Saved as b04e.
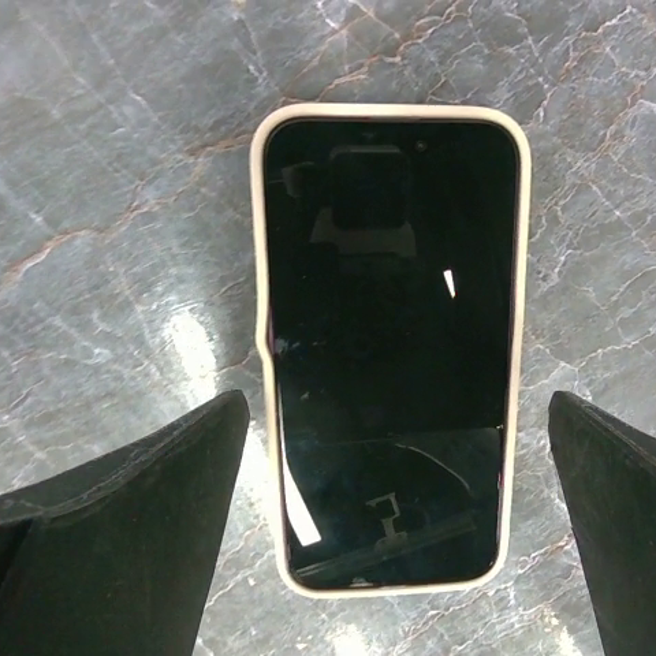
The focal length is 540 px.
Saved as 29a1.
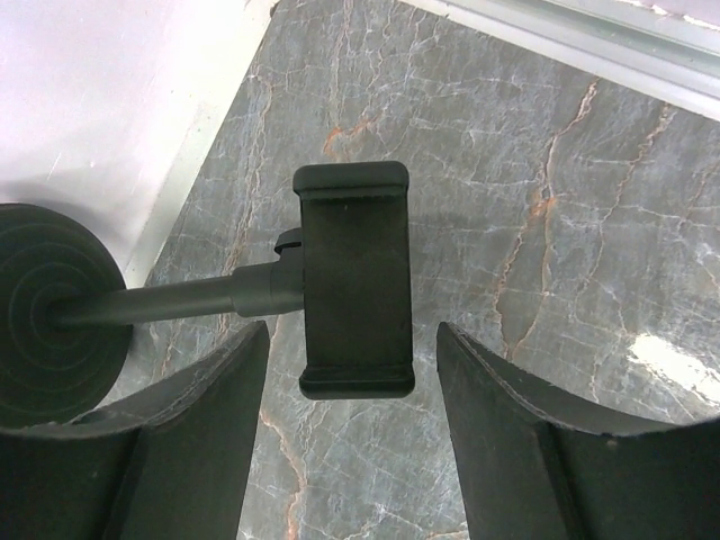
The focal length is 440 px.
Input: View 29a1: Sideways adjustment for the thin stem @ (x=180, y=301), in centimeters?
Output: Left: 7.5 cm
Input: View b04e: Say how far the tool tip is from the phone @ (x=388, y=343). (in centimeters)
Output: 1.8 cm
